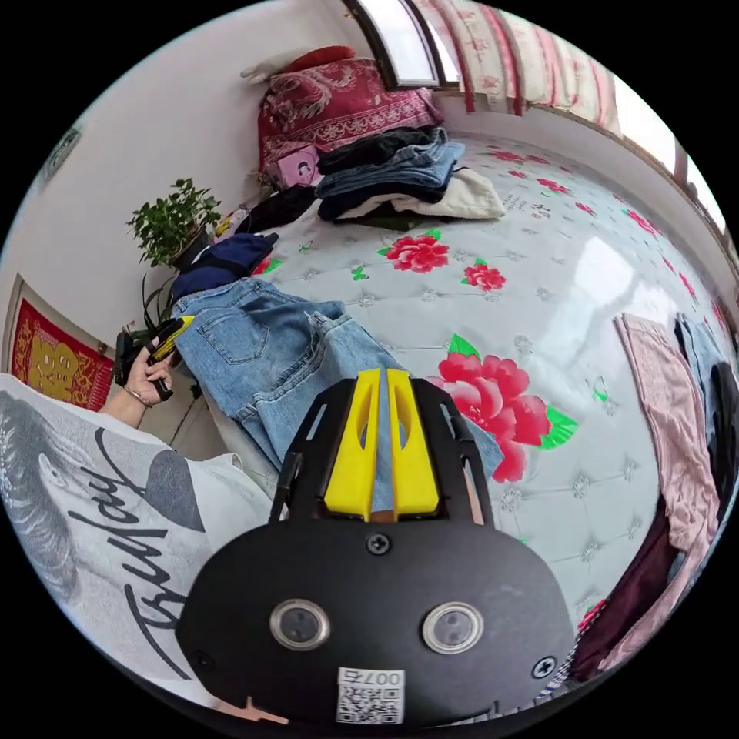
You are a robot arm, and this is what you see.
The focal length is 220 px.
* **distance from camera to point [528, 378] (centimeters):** 27.9
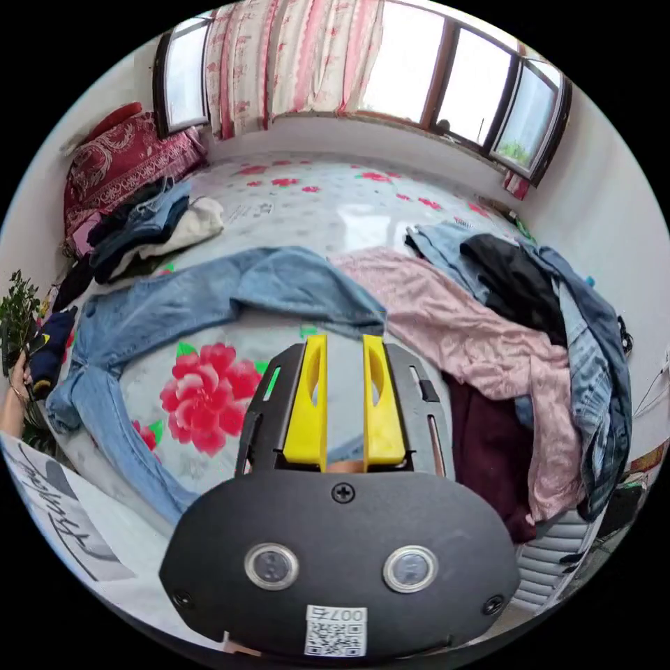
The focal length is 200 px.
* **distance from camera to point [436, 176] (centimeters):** 118.8
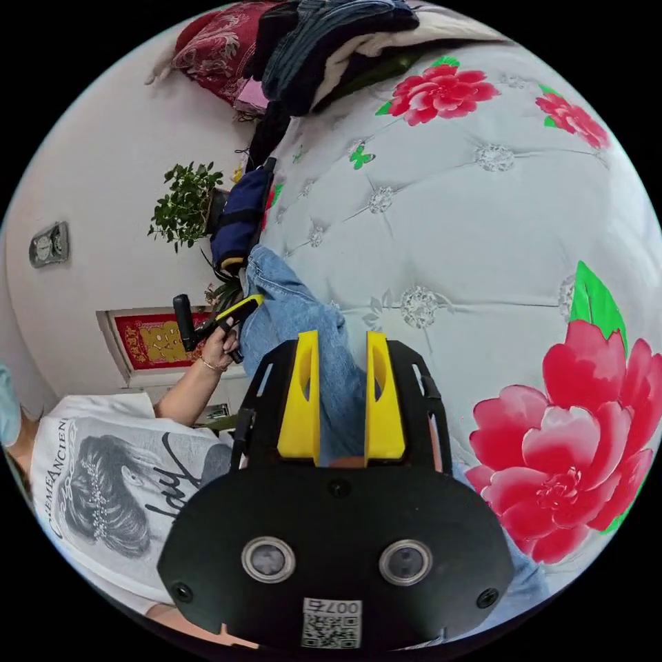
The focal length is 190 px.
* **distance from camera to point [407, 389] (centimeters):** 7.7
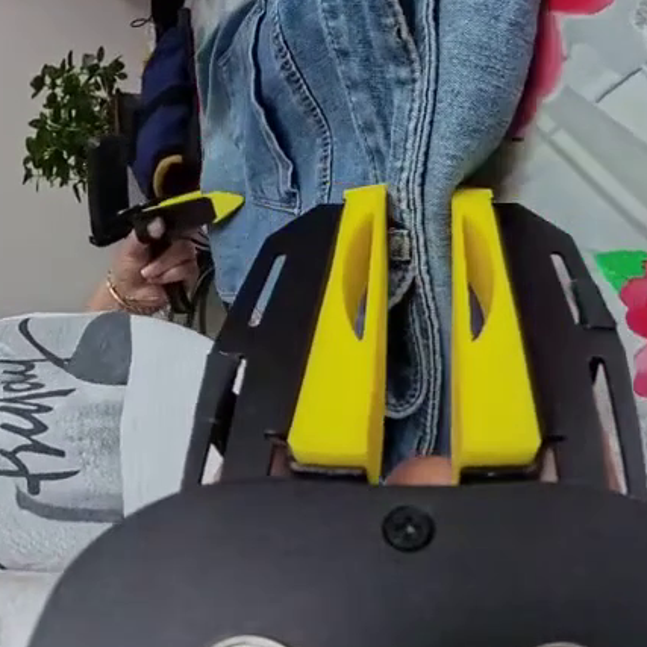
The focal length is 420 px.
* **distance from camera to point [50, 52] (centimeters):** 118.7
